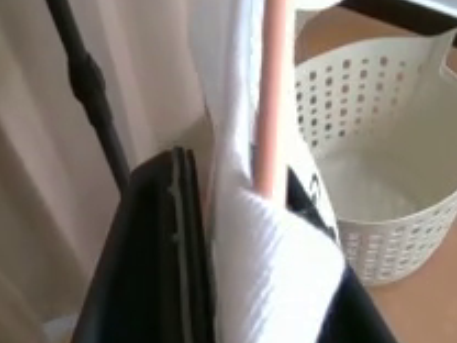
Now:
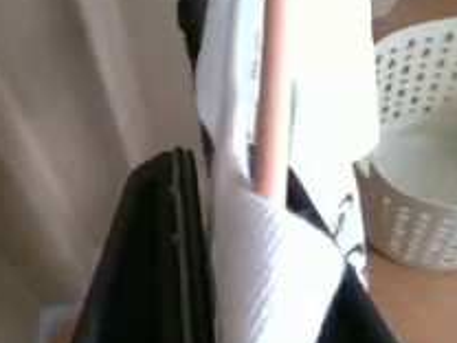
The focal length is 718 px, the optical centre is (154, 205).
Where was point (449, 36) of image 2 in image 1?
[346, 63]
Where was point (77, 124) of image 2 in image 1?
[2, 204]
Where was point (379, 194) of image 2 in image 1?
hidden
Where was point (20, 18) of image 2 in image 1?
out of view
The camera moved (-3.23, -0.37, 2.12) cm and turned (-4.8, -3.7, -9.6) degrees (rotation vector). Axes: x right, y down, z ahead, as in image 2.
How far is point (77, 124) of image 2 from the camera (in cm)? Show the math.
In image 1: (2, 204)
Lens distortion: small
Corrected for the turn = (2, 204) rotated by (4.8, 3.7, 9.6) degrees = (56, 123)
Parallax in x = 56 - 77 = -21 px
Pixels from centre = 56 - 154 = -98 px
Depth = (focal length · move right - pixels from centre · move ahead) / parallax = (718 · (-3.23) - (-98) · 2.12) / (-21) = (-2319.14 - (-207.76)) / (-21) = -2111.38 / (-21) = 100.5 cm
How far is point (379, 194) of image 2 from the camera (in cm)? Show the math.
In image 1: hidden, so can't triangulate
Depth ≈ 116.5 cm
